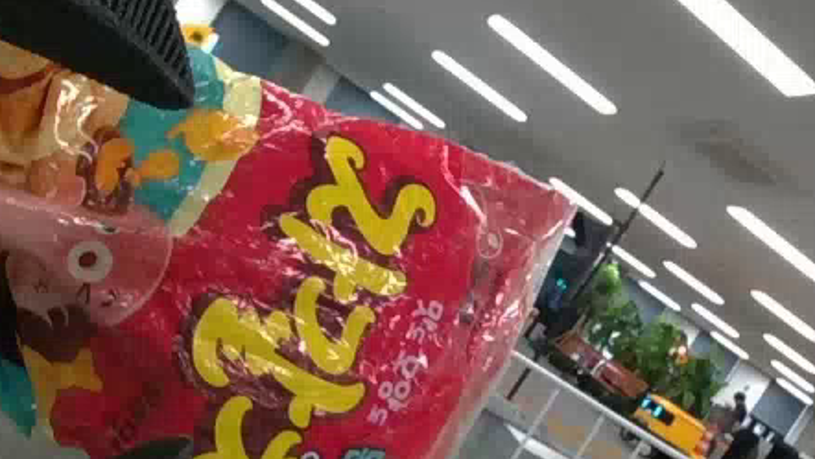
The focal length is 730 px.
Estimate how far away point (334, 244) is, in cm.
21.4
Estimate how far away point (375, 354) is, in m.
0.22
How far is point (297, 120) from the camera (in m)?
0.22
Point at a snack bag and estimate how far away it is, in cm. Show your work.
Location: (271, 277)
Edges: (89, 455), (246, 77)
Size in pixels = √((246 − 89)² + (455 − 77)²) = 409 px
True size ≈ 11.8 cm
Depth = focal length × true size ÷ size in pixels = 730 × 11.8 ÷ 409 = 21.1 cm
